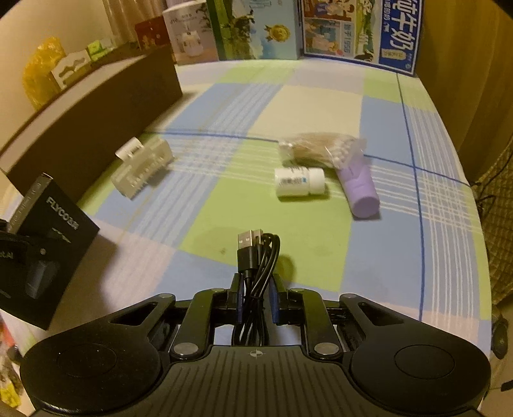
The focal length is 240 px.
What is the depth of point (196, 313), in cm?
7.7
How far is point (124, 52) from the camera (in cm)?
99.1
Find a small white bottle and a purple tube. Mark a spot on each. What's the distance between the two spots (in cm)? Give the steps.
Small white bottle: pixel (294, 180), depth ~ 22.1 cm
Purple tube: pixel (355, 178), depth ~ 20.9 cm
Difference in the image plane ~ 5.7 cm
Depth difference = 22.1 - 20.9 = 1.2 cm
Total distance = sqrt(difference in the image plane**2 + depth difference**2) = sqrt(5.7**2 + 1.2**2) = 5.8 cm
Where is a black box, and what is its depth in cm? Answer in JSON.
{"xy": [68, 230], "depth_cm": 18.3}
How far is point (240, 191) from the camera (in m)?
0.251
